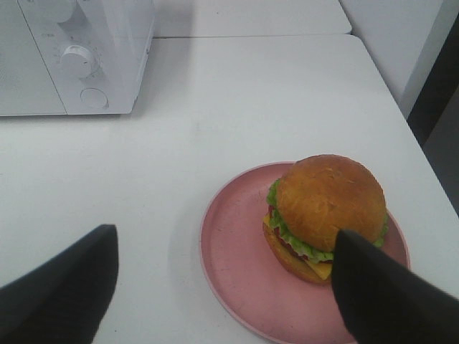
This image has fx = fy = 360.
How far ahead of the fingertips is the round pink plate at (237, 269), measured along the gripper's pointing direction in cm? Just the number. 20.1
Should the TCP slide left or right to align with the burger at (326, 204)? right
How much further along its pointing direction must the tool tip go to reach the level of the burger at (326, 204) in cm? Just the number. 17.3
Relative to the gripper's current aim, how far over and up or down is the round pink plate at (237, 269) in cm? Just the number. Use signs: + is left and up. (-1.1, -16.4)
